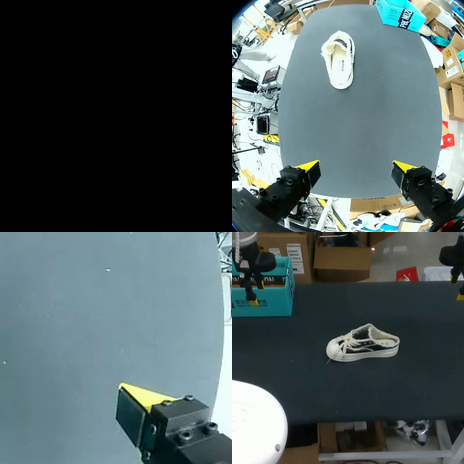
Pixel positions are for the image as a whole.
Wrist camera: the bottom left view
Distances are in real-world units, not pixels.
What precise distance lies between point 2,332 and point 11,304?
0.039 meters

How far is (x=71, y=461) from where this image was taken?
1.174 feet

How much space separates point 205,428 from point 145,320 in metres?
0.270

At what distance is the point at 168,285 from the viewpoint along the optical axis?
355mm

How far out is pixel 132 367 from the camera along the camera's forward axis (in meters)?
0.357

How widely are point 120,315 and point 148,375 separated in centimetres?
10.9

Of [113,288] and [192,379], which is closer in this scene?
[113,288]

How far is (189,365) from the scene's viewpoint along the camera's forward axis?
398mm

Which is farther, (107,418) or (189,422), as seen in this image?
(107,418)

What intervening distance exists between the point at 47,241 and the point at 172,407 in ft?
0.891

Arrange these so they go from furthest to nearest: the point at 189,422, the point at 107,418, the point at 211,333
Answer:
the point at 211,333 → the point at 107,418 → the point at 189,422

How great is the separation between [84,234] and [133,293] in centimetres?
11.0

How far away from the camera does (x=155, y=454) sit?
0.307 feet

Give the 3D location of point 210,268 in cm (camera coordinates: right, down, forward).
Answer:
(18.1, -12.9, 38.4)

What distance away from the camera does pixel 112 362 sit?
0.343m

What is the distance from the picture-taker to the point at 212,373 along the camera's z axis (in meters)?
0.425

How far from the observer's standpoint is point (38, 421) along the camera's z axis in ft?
1.059

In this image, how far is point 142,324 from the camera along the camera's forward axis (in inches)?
13.76

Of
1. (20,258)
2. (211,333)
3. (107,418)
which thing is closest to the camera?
(20,258)

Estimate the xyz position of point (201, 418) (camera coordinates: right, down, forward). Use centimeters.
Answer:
(3.9, 3.1, 9.5)

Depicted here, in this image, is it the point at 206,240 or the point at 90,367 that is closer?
the point at 90,367

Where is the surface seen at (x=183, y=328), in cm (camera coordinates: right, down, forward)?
(11.4, -2.8, 37.8)

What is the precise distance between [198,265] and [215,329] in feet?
0.388
